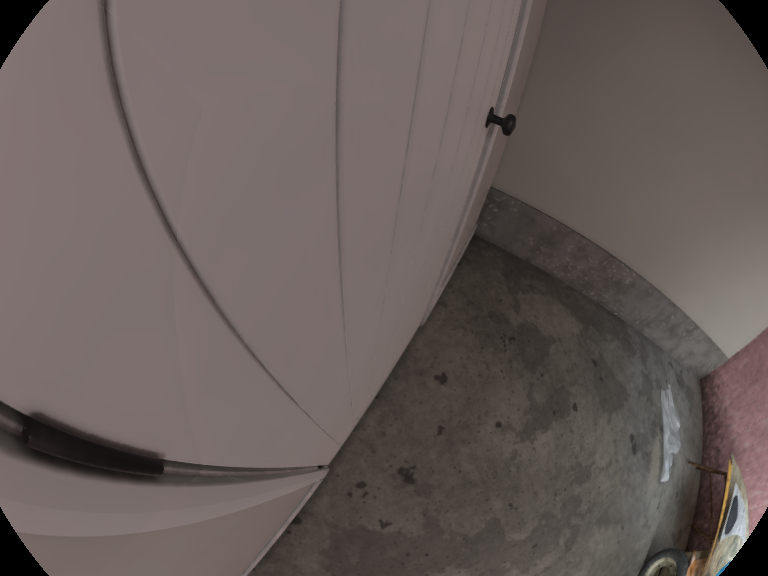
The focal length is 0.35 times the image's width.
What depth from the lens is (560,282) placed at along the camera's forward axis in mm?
1620

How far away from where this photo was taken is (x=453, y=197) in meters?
0.521

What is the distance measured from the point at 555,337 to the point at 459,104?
4.940 feet

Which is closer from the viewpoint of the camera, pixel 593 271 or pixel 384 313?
pixel 384 313

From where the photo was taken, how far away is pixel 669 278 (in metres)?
1.051

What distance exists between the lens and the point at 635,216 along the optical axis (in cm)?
103.3

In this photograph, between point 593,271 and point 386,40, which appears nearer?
point 386,40

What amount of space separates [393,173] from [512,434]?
49.12 inches

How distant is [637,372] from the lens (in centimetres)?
119.6

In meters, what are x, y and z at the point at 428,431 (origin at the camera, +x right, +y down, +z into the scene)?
(0.188, 0.608, 1.006)

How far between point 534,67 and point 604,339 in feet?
5.614

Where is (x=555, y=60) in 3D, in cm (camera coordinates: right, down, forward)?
(85.2, -113.0, 77.6)

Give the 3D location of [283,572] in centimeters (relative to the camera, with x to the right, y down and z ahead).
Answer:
(-39.4, 111.5, 55.4)

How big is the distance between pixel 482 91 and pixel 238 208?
0.438 m

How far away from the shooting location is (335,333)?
27.5 centimetres

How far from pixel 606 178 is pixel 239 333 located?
1722 mm

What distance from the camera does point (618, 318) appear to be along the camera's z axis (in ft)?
4.829

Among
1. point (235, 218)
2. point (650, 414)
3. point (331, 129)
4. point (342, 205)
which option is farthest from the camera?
point (650, 414)

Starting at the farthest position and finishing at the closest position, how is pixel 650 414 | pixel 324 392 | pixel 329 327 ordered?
pixel 650 414
pixel 324 392
pixel 329 327

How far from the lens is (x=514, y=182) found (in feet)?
4.602

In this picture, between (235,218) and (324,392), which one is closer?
(235,218)

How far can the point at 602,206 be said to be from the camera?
1146mm

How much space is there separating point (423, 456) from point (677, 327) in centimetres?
216.4
